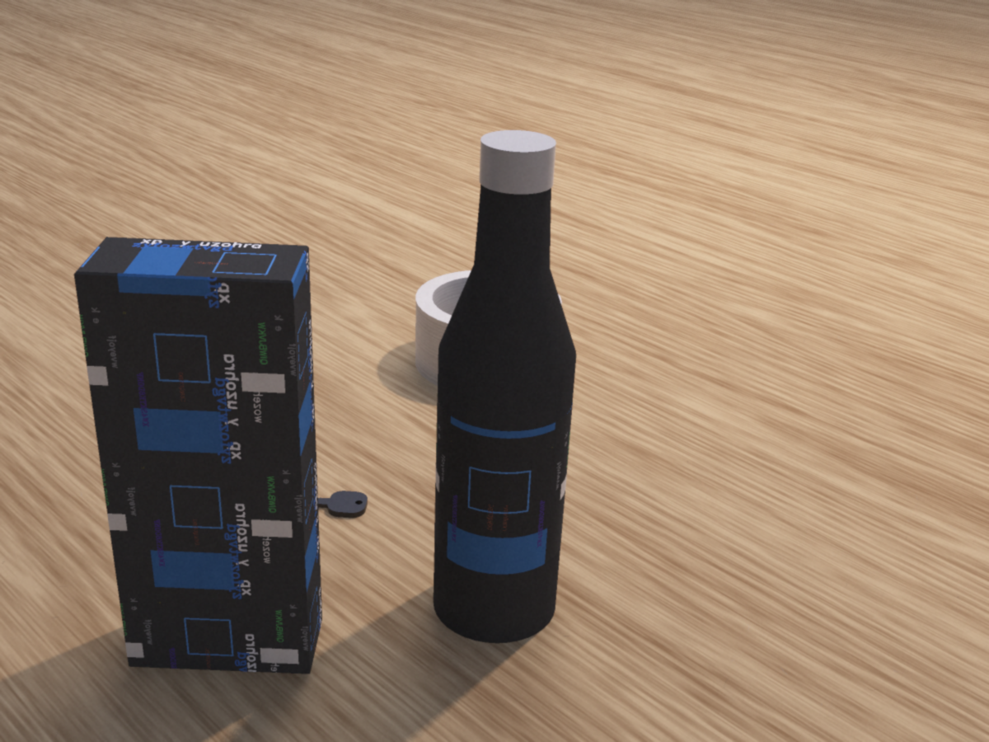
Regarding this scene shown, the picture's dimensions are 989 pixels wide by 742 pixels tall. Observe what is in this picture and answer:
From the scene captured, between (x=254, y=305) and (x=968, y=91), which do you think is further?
(x=968, y=91)

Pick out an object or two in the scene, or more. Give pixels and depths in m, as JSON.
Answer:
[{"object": "box", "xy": [207, 448], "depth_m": 0.456}]

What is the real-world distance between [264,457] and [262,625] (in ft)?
0.28

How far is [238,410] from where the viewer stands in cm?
44.7

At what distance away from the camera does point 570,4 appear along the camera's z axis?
2.03m

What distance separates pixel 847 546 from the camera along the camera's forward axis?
0.61 meters

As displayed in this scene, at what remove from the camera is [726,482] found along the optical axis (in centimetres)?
66.5

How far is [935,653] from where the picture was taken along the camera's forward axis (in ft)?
1.77

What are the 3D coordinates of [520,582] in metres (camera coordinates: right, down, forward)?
(0.012, 0.096, 0.520)

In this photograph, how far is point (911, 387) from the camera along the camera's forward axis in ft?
2.56

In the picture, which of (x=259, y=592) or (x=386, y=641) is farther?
(x=386, y=641)

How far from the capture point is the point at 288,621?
0.50 metres

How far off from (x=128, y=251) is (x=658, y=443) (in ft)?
1.20

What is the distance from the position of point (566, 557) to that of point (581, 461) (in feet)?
0.32

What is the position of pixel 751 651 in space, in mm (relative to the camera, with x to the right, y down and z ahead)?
(120, 132, 536)

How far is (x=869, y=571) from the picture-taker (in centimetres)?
59.5

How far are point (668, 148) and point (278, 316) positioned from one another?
0.91 metres

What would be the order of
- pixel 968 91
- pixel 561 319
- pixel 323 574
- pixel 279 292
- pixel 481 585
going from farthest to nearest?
1. pixel 968 91
2. pixel 323 574
3. pixel 481 585
4. pixel 561 319
5. pixel 279 292
